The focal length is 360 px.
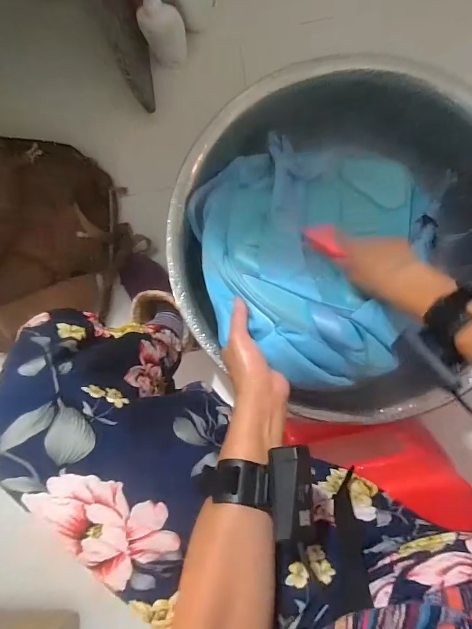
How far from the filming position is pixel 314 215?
0.586 metres

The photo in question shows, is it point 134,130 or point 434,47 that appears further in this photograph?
point 434,47

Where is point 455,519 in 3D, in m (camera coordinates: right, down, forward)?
(0.270, 0.252, 0.450)

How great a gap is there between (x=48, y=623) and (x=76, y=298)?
1.945ft

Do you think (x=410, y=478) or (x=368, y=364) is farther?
(x=410, y=478)

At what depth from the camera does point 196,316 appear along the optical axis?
1.897ft

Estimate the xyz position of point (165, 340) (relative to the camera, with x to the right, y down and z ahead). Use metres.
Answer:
(-0.101, 0.037, 0.520)

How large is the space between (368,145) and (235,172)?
0.776 ft

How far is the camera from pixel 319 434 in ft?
2.058

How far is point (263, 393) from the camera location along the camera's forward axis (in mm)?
362

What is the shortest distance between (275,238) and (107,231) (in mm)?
372

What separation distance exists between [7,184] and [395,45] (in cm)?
115.5

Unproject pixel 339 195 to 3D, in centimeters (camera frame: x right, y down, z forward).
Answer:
(17.5, -20.2, 60.5)

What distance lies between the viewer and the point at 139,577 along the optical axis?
299mm

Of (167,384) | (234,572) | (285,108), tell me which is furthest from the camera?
(285,108)

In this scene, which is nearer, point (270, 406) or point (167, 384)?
point (270, 406)

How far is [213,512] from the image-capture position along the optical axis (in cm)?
31.8

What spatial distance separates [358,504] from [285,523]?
0.542 feet

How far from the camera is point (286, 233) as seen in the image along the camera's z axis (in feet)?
1.803

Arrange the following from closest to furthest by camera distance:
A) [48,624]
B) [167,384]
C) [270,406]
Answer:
[270,406] < [167,384] < [48,624]

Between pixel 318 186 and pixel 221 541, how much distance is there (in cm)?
52.3

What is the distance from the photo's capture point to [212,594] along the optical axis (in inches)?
10.94

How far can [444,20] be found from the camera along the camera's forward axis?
40.17 inches
